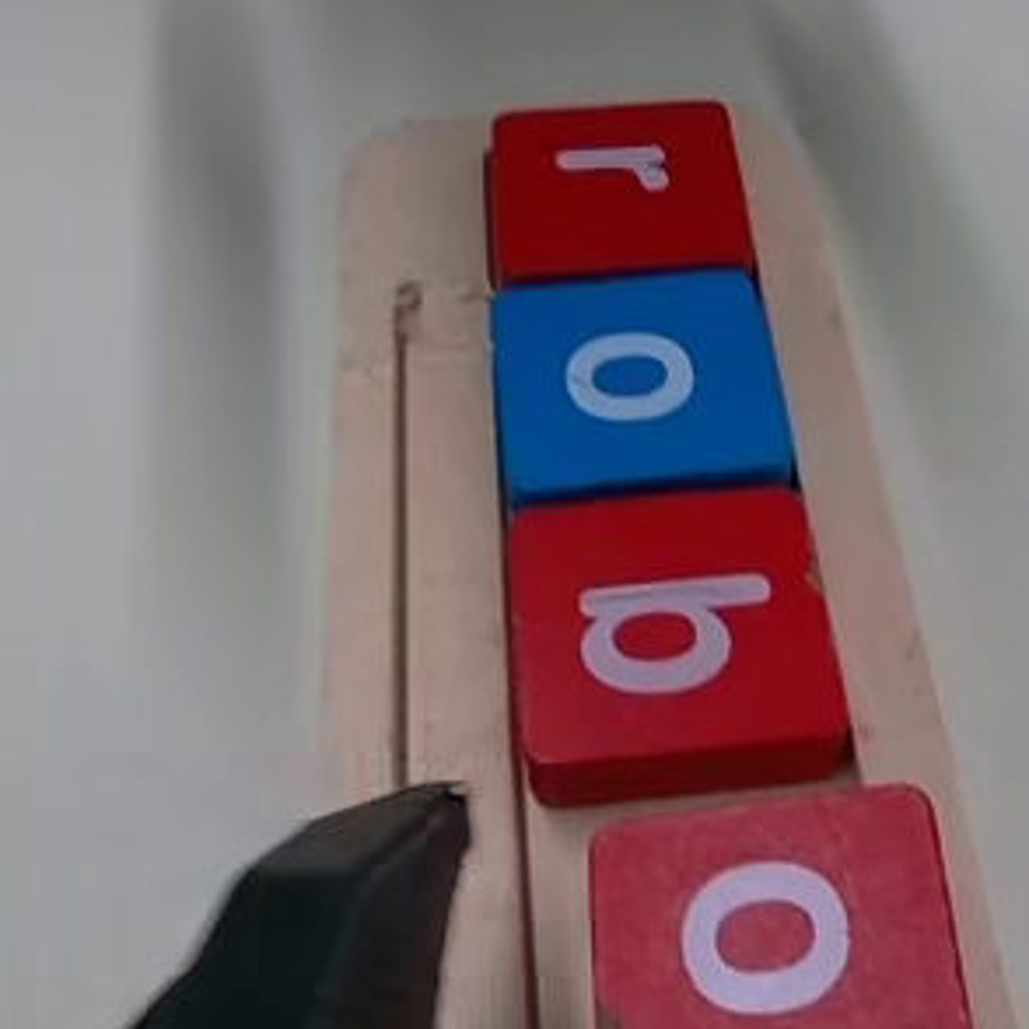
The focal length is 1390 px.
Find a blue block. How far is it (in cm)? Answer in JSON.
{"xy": [642, 383], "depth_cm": 15.5}
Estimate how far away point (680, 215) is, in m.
0.169
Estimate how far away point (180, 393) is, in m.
0.167
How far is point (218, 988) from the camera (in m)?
0.072
